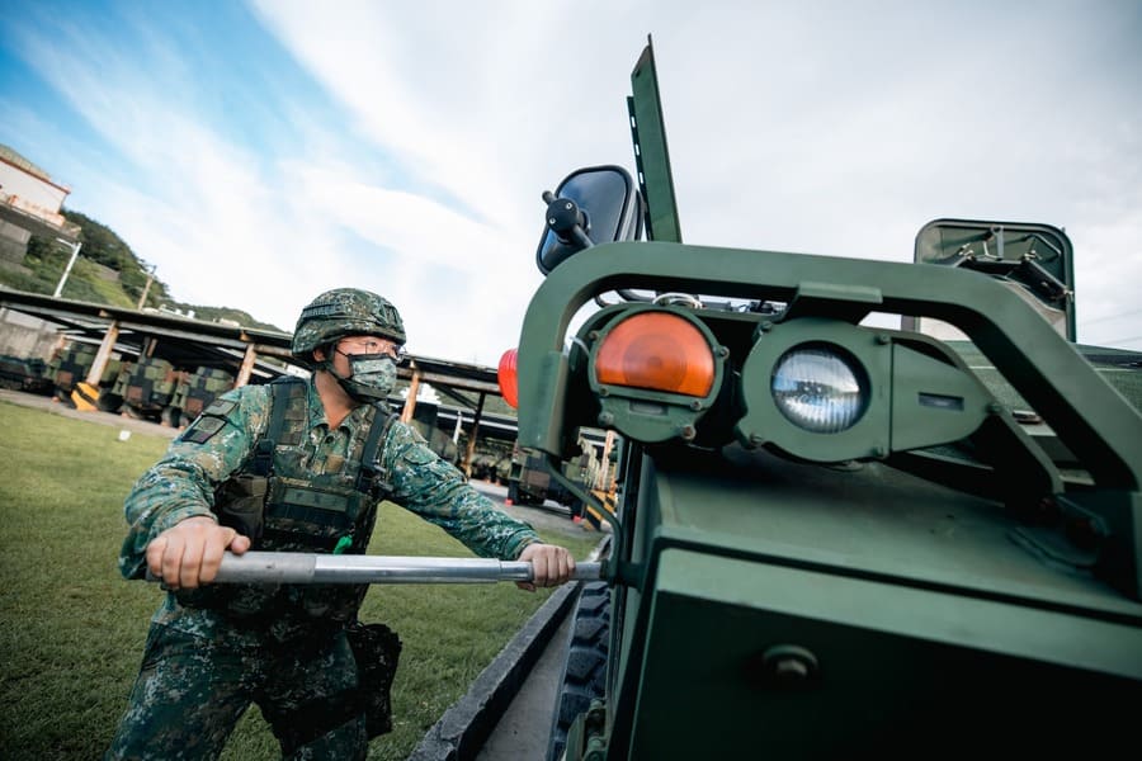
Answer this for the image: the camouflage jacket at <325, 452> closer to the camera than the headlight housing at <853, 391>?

no

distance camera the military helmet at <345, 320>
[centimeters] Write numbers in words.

one hundred thirty centimetres

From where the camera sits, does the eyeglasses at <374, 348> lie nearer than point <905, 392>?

no

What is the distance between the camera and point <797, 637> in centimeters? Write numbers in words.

fifty-five centimetres

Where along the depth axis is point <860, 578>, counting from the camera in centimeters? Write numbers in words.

fifty-seven centimetres

